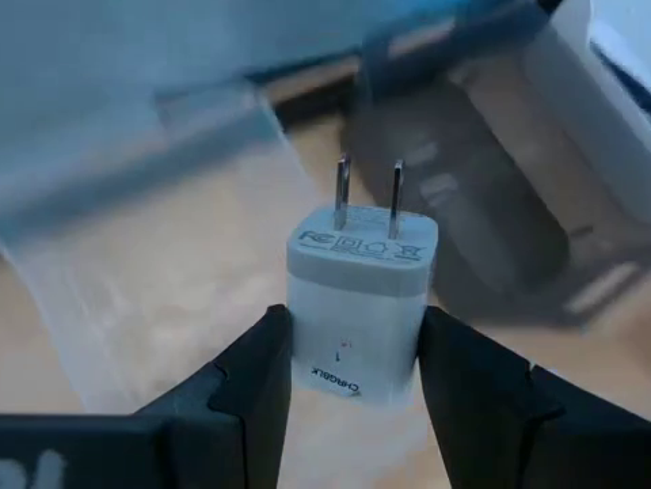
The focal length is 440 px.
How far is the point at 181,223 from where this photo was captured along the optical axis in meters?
0.272

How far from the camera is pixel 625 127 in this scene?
29.3cm

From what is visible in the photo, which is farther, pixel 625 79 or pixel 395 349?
pixel 625 79

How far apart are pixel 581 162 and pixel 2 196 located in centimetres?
38.3

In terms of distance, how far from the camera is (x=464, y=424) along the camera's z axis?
0.255 ft

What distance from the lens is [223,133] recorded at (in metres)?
0.260

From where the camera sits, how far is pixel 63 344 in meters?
0.235

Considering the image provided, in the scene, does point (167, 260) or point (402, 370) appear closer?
point (402, 370)

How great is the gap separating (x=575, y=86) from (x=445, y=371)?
30.3 cm

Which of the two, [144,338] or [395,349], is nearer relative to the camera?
[395,349]

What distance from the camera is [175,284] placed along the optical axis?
26.1cm

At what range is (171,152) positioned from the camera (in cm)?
25.1

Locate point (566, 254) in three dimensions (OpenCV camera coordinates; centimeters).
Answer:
(18.0, 0.8, 33.9)

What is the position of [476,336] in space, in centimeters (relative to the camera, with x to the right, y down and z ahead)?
(2.9, 1.8, 8.7)

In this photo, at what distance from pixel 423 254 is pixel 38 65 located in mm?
305

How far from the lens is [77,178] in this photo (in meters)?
0.239

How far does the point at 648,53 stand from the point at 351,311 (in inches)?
18.31

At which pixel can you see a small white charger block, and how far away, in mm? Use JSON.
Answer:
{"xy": [358, 306], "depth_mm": 93}
